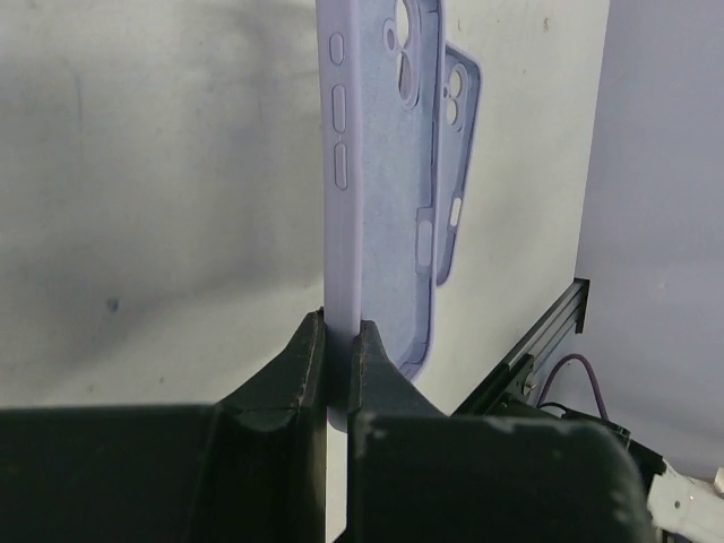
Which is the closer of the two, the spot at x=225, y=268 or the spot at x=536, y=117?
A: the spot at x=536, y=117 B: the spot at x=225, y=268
B
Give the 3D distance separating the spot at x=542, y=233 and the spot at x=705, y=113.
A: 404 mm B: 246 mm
B
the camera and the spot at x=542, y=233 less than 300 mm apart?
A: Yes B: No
B
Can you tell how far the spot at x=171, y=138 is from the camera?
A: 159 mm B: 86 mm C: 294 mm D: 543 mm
A
